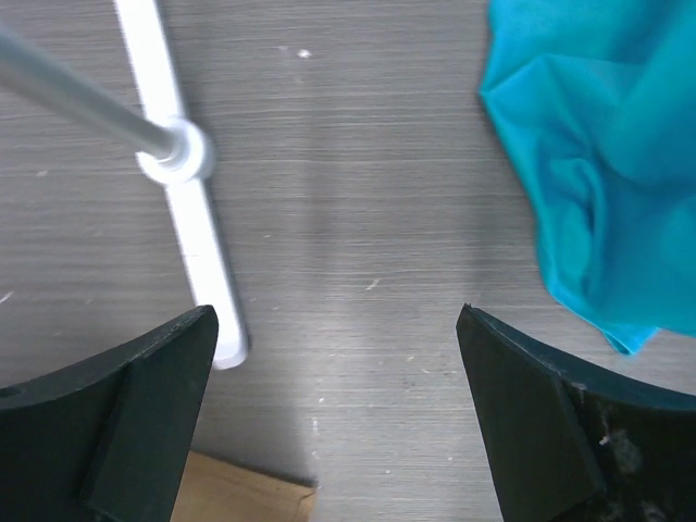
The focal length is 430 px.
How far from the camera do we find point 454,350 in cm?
37.1

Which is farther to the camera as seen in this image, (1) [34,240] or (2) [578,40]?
(1) [34,240]

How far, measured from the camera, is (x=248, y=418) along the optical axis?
1.254 feet

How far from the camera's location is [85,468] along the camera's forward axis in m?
0.08

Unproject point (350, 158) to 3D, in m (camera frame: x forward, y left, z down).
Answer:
(0.369, -0.007, -0.093)

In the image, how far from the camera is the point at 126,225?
0.38 meters

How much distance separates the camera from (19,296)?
388mm

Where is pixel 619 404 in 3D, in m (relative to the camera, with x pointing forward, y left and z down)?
(0.066, -0.043, 0.021)

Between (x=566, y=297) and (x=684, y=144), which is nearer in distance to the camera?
(x=684, y=144)

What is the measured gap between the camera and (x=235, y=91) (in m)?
0.37

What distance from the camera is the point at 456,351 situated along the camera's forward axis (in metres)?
0.37

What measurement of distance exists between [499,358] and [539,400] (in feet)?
0.08

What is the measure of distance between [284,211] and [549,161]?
0.23m

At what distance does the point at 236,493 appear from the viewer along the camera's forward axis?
356 mm

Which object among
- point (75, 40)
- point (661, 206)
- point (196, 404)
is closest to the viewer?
point (196, 404)

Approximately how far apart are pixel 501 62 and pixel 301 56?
16.7 cm

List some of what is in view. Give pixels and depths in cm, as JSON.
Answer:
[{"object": "pole", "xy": [193, 233], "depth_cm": 35.7}]

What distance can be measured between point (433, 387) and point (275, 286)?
16.4cm
